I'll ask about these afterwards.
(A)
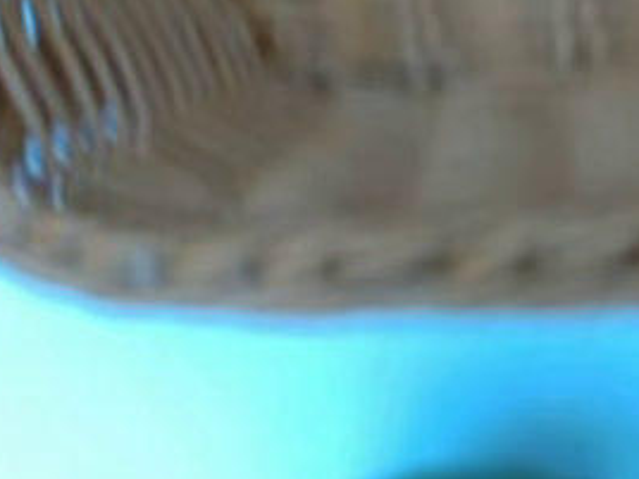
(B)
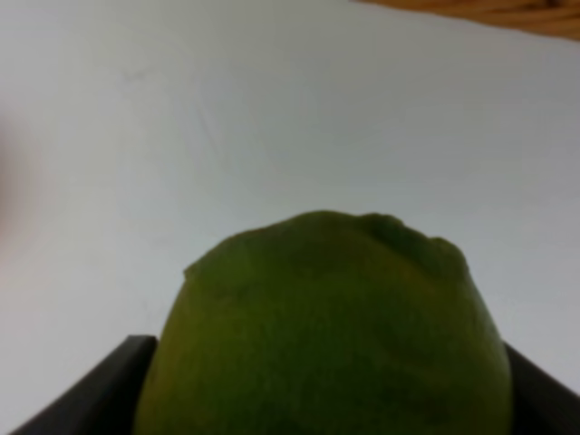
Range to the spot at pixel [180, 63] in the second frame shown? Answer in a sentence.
I'd estimate 0.212 meters.
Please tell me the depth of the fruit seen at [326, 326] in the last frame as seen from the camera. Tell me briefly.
Roughly 0.091 meters from the viewpoint.
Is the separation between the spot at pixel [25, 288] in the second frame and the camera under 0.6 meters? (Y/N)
Y.
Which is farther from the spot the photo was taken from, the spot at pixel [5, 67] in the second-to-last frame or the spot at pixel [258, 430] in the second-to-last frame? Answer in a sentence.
The spot at pixel [258, 430] in the second-to-last frame is the farther one.
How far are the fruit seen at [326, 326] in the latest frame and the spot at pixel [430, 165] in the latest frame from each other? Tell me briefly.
roughly 0.147 meters
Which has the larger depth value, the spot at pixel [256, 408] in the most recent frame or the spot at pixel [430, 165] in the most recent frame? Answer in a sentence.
The spot at pixel [430, 165] in the most recent frame is farther.
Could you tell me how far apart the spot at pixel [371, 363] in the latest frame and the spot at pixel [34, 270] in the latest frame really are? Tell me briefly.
Estimated: 0.186 meters.
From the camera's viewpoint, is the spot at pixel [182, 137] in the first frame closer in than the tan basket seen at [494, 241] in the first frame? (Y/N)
N.
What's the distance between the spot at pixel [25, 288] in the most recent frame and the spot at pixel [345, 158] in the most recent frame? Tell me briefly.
Estimated: 0.143 meters.
